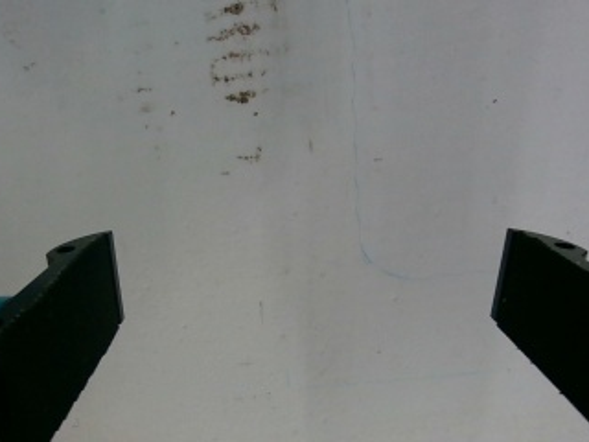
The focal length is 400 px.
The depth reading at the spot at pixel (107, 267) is 9.2 centimetres.
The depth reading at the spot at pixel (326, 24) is 21.5 centimetres.
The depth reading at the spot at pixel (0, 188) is 22.4 centimetres.
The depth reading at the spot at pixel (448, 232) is 24.9 centimetres.
